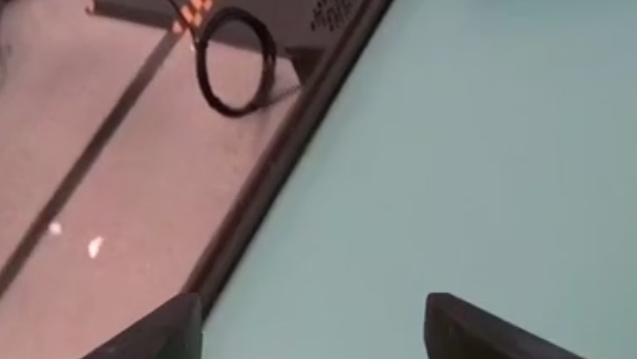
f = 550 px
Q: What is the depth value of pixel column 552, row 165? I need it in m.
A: 0.345 meters
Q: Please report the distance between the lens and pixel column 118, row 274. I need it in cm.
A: 143.7 centimeters
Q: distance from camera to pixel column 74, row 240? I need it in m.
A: 1.541 meters
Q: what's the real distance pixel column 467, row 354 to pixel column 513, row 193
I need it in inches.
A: 10.5 inches
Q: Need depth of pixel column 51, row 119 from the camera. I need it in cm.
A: 183.3 centimeters
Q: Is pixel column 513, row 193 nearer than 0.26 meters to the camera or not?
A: no
